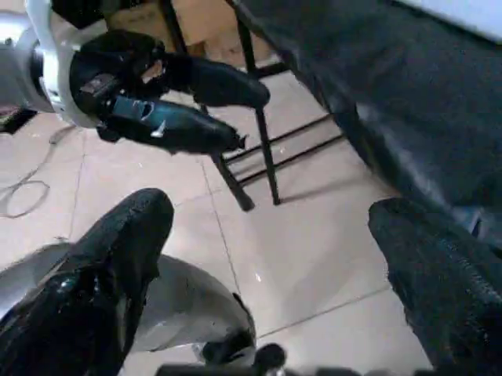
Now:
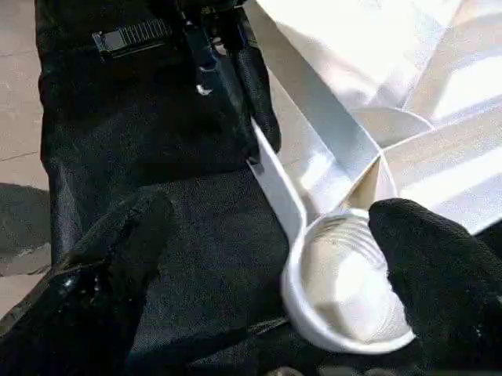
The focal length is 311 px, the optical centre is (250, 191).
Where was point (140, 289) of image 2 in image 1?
on the gripper
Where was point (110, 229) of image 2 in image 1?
on the gripper
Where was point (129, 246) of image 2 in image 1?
on the gripper
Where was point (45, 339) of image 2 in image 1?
on the gripper
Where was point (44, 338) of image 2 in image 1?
on the gripper
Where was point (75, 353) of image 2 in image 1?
on the gripper
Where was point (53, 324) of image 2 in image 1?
on the gripper
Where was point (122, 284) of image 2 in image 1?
on the gripper
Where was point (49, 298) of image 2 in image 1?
on the gripper
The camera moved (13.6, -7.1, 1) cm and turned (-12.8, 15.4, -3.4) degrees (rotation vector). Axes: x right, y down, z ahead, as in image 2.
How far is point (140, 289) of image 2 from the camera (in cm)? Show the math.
Same point in image 1: it moves with the camera, so can't triangulate
Depth by eye ≈ 7.6 cm
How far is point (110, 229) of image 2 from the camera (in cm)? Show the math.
Same point in image 1: it moves with the camera, so can't triangulate
Depth by eye ≈ 7.2 cm
